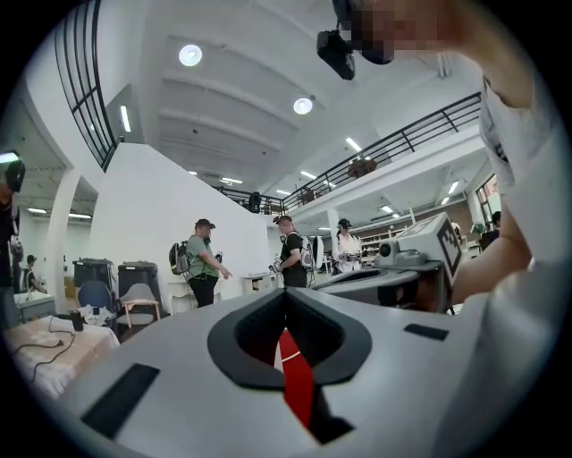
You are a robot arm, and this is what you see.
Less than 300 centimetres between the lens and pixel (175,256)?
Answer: Yes.
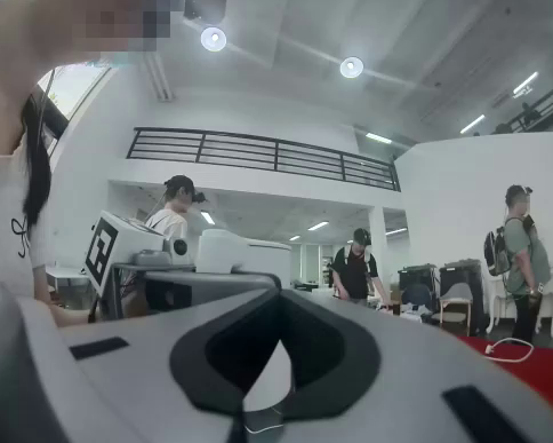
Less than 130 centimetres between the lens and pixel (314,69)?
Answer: No.
